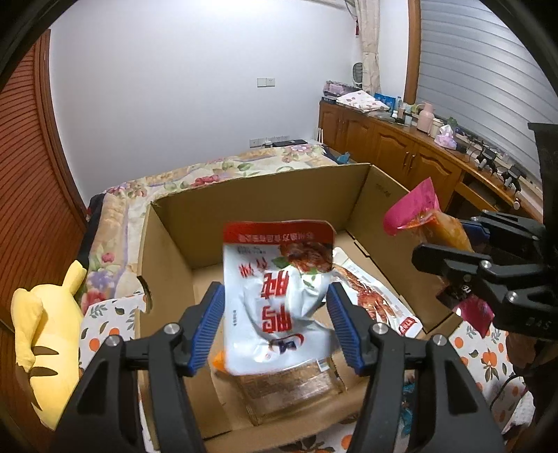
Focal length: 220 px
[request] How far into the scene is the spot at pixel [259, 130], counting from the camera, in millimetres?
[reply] I'd estimate 1908 millimetres.
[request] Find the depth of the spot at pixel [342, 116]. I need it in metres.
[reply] It's about 1.704 metres away.
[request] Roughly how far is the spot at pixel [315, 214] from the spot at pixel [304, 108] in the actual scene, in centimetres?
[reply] Around 202.7 centimetres.
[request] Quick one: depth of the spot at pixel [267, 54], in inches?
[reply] I'd estimate 55.6 inches.
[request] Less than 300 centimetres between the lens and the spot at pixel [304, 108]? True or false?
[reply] True.
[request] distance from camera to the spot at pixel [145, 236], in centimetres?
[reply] 16.8 centimetres from the camera.
